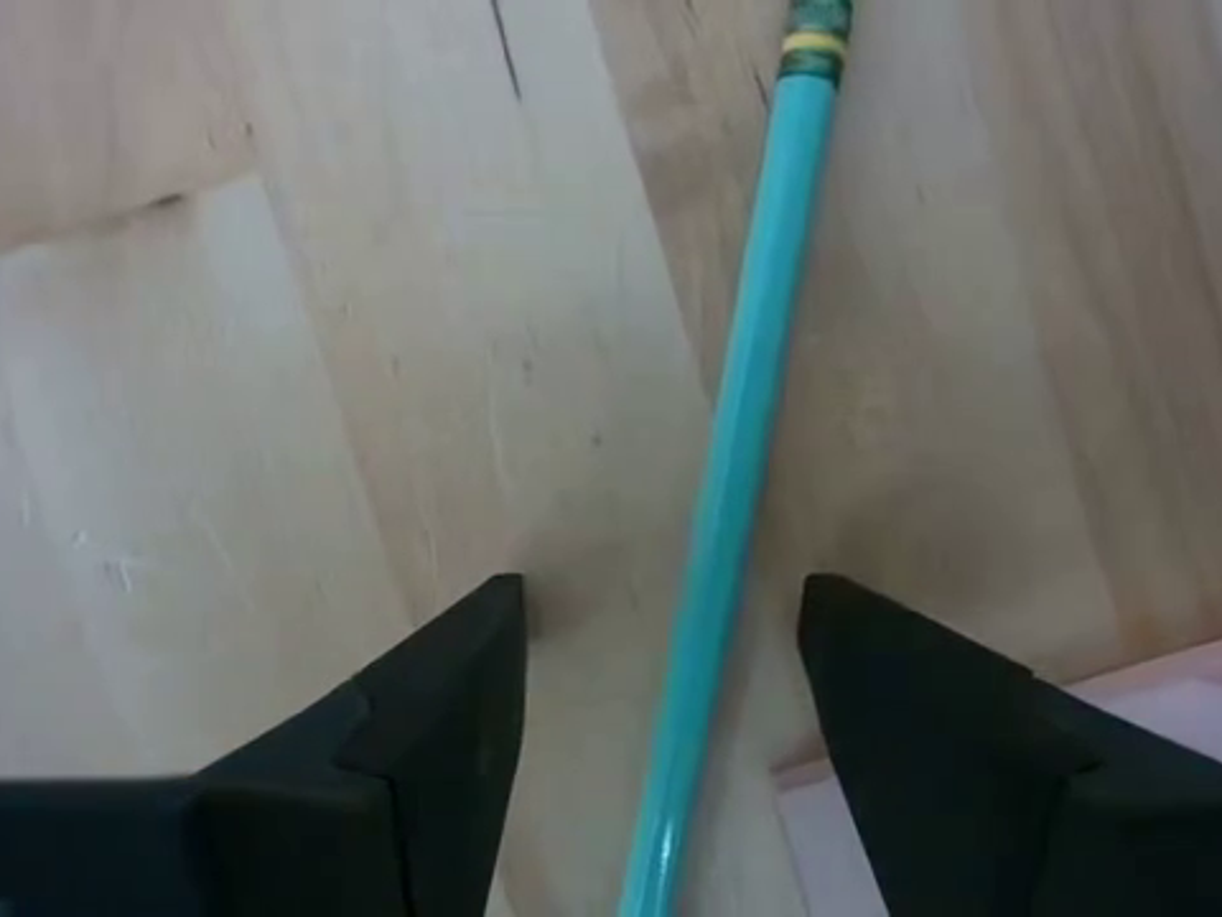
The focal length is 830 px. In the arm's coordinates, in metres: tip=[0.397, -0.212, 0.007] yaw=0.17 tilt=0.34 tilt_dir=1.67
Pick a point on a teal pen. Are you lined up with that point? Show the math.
Teal pen: pixel (726, 533)
Going straight down, the gripper lands at: (669, 606)
Error right in the image ≈ 0.005 m
Error up in the image ≈ 0.011 m
Image right, in the arm's axes = (cos(yaw), sin(yaw)) = (cos(0.17), sin(0.17)) = (0.986, 0.169)
Image up, in the arm's axes = (-sin(yaw), cos(yaw)) = (-0.169, 0.986)
Move = error right × image right + error up × image up = 0.005 × (0.986, 0.169) + 0.011 × (-0.169, 0.986) = (0.003, 0.012) m
Target = tip + move = (0.397, -0.212) + (0.003, 0.012) = (0.400, -0.200) m
Length of the move = √(0.003² + 0.012²) = 0.012 m
Lined up (within 0.02 m)? 0.012 < 0.02, so yes
